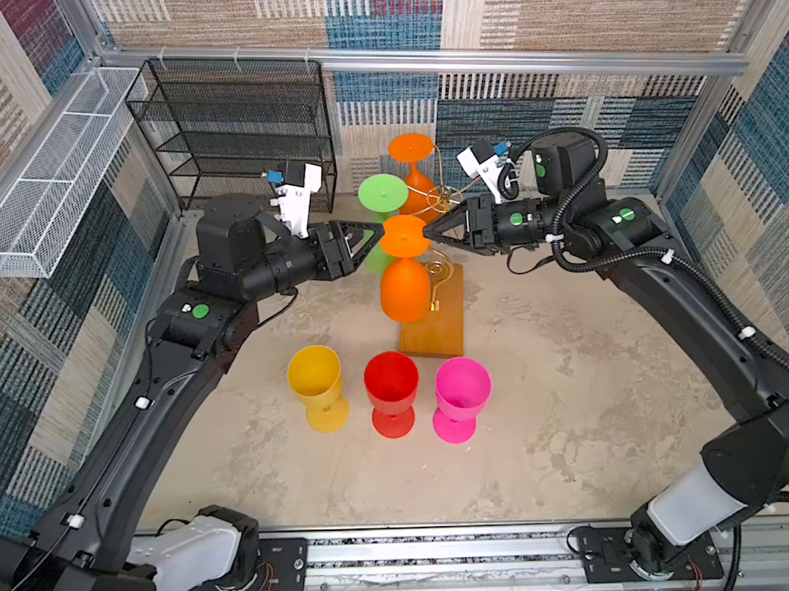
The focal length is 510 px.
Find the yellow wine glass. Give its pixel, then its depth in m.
(309, 375), 0.806 m
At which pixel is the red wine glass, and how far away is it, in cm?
(391, 391), 75.0 cm
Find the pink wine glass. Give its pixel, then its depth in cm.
(464, 386), 81.1 cm
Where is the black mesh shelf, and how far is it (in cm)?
(231, 124), 111.0 cm
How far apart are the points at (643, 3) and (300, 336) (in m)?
0.89
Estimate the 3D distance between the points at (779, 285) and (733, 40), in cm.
46.9
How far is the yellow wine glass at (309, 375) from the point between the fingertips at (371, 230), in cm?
28.3
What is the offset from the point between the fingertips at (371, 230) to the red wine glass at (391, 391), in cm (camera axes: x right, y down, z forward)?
2.6, 23.6, 7.6
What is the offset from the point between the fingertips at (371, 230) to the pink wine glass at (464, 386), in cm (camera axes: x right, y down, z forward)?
14.1, 24.5, 13.7
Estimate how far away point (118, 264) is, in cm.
102.9
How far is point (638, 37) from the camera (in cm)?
96.9
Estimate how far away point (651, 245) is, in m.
0.52
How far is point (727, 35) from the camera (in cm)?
96.8
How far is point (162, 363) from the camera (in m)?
0.47
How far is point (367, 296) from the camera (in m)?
1.06
